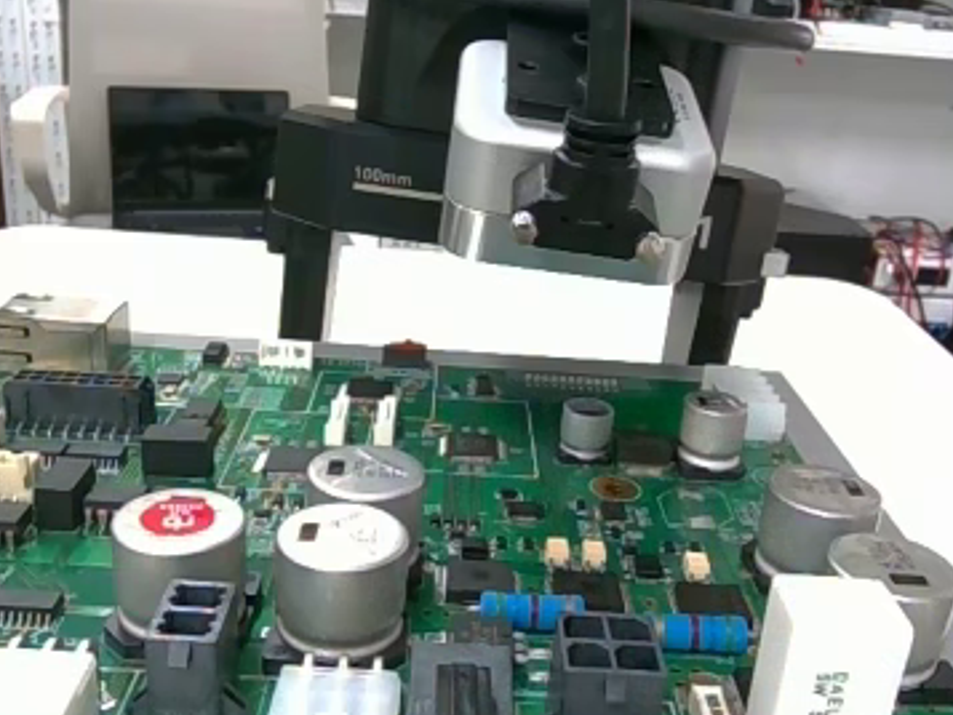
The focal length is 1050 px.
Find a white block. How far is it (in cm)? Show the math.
Pixel: (828, 673)
Opposite edges: (755, 676), (893, 704)
Size in the image = √((893 - 755)² + (704 - 676)²) = 141 px
True size ≈ 1.6 cm
Distance from the camera = focal length × true size / size in the image = 1050 × 1.6 / 141 = 11.9 cm
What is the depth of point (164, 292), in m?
0.711
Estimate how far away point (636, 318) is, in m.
0.733
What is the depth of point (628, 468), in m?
0.210
